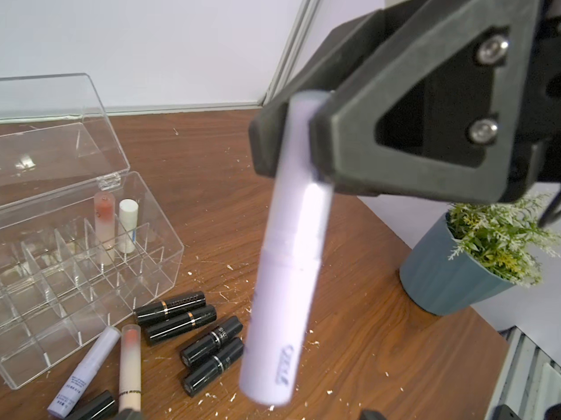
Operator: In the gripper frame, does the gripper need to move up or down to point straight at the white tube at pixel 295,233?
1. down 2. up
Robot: 2
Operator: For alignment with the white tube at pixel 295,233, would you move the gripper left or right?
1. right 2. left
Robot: 1
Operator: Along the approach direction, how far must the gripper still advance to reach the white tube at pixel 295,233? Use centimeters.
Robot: 1.1 centimeters
